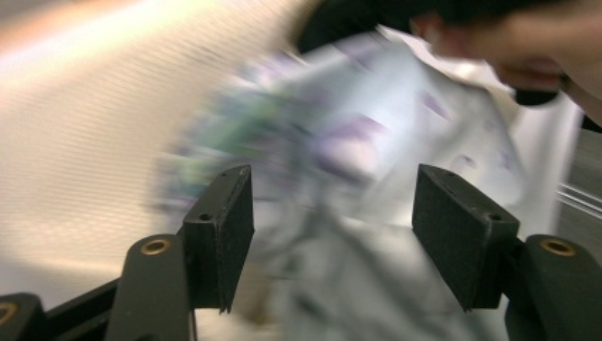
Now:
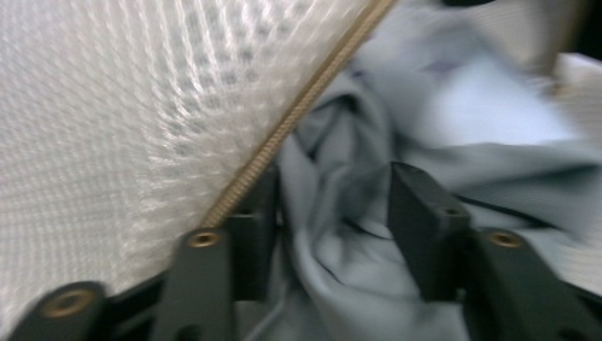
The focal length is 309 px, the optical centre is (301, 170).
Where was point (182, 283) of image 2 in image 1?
on the gripper
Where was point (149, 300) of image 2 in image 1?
on the gripper
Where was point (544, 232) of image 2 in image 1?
hidden
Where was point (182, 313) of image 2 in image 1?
on the gripper
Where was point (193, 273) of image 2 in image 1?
on the gripper
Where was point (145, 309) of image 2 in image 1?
on the gripper
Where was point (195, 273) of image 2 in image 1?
on the gripper
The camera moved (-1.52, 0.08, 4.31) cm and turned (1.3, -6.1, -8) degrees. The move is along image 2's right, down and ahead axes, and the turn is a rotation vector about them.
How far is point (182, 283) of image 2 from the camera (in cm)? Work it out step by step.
Same point in image 1: it moves with the camera, so can't triangulate
Depth ~ 5.7 cm
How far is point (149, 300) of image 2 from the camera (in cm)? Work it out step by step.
Same point in image 1: it moves with the camera, so can't triangulate
Depth ~ 6.3 cm
